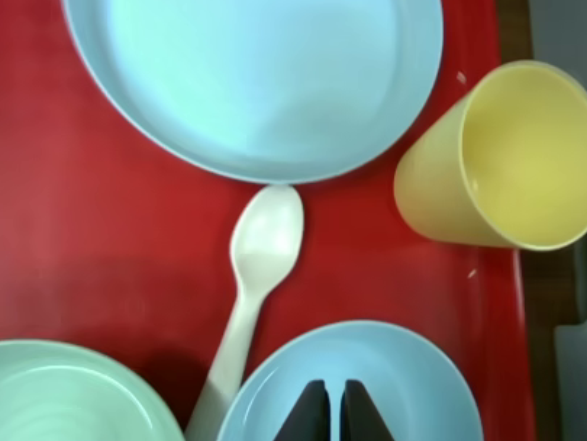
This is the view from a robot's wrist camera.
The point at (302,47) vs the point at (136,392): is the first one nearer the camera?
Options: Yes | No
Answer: No
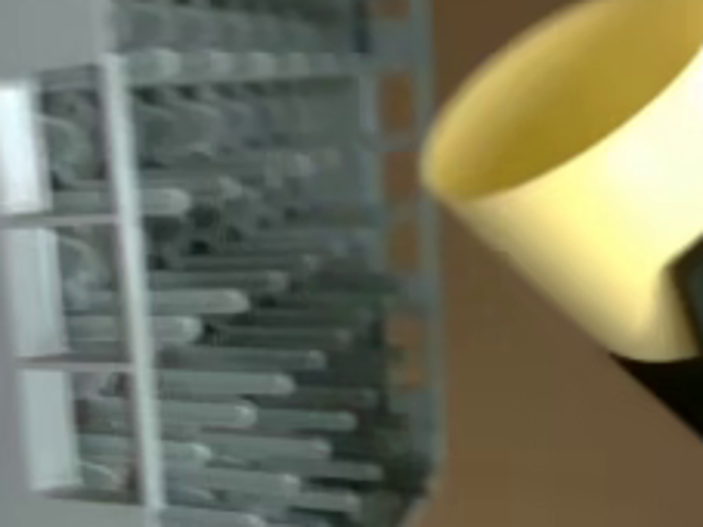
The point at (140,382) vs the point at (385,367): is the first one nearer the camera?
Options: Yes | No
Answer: Yes
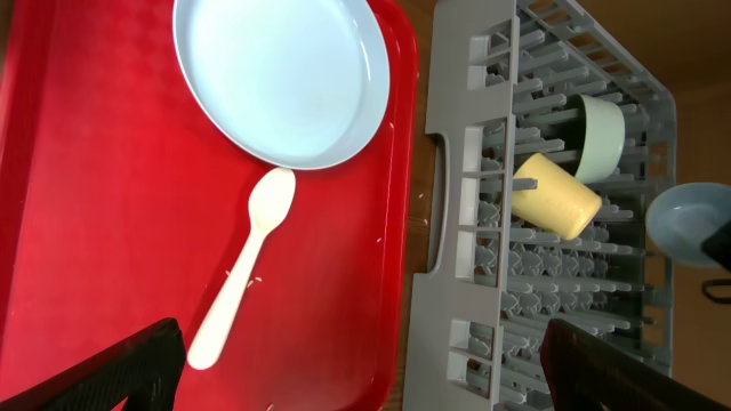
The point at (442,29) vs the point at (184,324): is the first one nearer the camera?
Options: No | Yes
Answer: No
